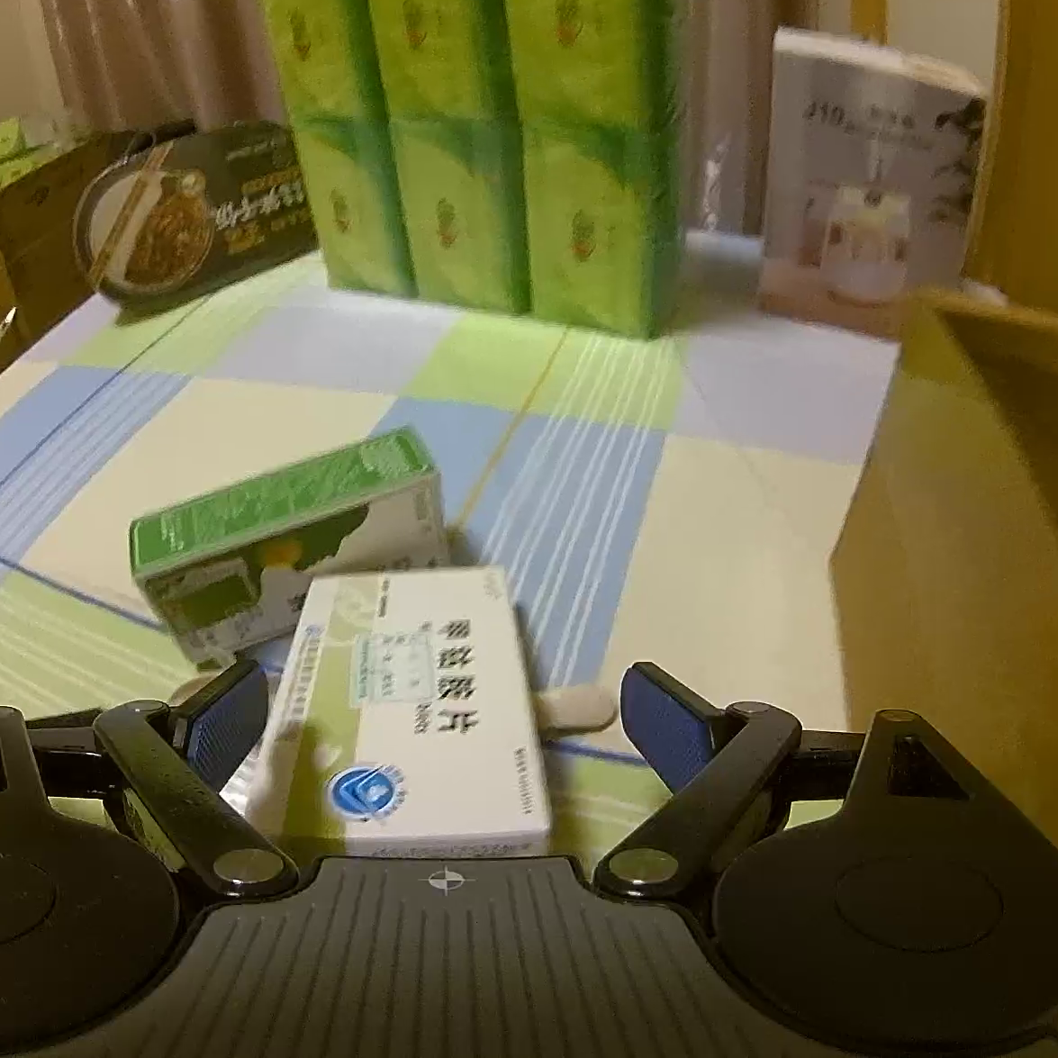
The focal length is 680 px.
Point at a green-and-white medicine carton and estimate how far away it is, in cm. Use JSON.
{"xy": [223, 564], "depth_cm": 22.4}
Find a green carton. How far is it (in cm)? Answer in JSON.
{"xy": [458, 169], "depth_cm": 35.9}
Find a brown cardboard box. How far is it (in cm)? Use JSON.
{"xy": [999, 580], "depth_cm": 10.8}
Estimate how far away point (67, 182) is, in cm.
97.1
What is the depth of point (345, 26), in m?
0.318
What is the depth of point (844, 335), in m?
0.369
